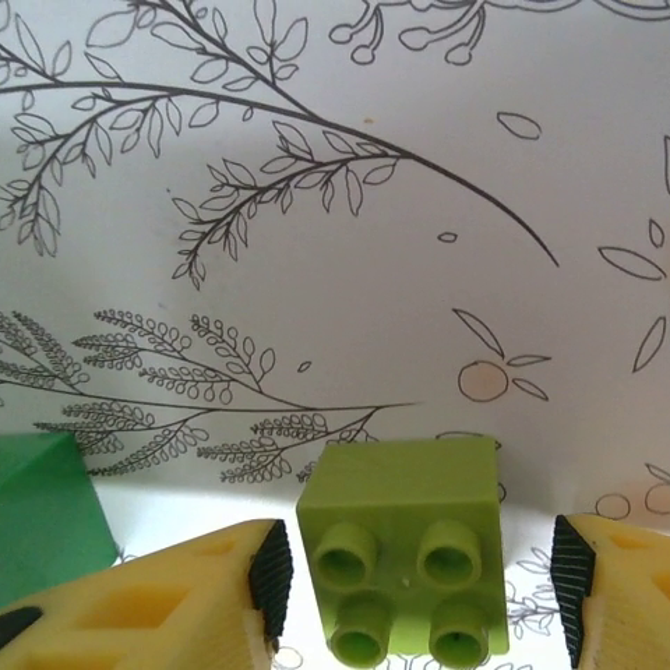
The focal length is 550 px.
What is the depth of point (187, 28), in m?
0.081
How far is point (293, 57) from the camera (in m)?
0.081
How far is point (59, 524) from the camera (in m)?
0.103
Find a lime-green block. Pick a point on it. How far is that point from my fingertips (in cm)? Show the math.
Where the fingertips would meet: at (422, 542), depth ≈ 9.3 cm
Lime-green block: at (398, 517), depth ≈ 8.4 cm
Forward = object depth - fingertip depth = 8.4 - 9.3 = -0.9 cm
Right of the fingertips ≈ -0.4 cm
Down from the fingertips ≈ -0.7 cm
Distance = √(forward² + right² + down²) = √((-0.9)² + (-0.4)² + (-0.7)²) = 1.2 cm
